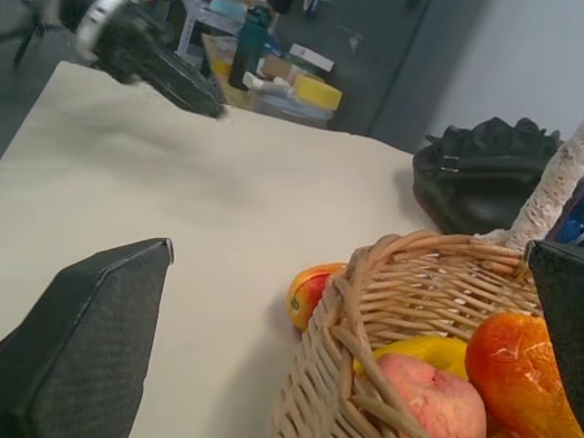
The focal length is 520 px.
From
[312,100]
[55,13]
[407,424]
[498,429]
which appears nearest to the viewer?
[407,424]

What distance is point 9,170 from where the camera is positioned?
15.34 inches

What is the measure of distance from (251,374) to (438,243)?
131 millimetres

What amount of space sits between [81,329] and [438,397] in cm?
19.3

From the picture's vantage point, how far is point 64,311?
0.217ft

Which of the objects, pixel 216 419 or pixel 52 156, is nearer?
pixel 216 419

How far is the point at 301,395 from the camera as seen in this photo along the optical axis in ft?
0.661

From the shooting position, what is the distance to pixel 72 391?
0.062m

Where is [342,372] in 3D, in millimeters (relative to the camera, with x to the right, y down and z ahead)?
(17, 52, 172)

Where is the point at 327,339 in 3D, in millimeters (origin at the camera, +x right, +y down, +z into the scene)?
(13, 44, 188)

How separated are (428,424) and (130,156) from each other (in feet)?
1.197

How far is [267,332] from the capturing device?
33.8cm

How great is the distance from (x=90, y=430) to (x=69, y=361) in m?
0.011

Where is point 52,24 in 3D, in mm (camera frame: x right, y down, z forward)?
(-177, -145, 392)

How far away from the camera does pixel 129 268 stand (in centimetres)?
8.2

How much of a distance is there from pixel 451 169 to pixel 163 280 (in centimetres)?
49.6

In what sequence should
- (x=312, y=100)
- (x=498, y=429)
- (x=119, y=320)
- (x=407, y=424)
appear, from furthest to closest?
(x=312, y=100)
(x=498, y=429)
(x=407, y=424)
(x=119, y=320)

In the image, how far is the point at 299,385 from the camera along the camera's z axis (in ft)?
0.674

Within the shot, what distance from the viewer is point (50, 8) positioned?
38.3 centimetres

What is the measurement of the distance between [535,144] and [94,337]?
622mm

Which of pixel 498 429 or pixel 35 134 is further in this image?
pixel 35 134

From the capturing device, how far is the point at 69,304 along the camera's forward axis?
0.067 metres
